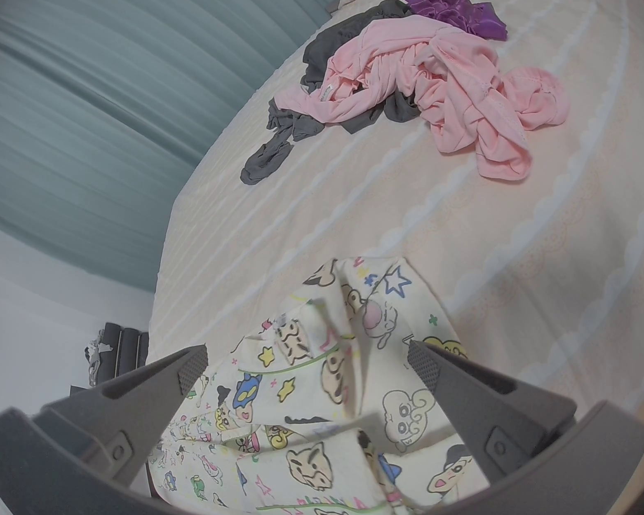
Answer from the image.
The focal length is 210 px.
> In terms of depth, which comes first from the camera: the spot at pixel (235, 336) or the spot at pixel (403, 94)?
the spot at pixel (403, 94)
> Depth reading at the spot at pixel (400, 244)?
18.7 cm
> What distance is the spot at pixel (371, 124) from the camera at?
26.4 cm
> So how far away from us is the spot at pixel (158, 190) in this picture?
130.2 cm
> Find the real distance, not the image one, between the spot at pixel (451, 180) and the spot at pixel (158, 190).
182.7 cm
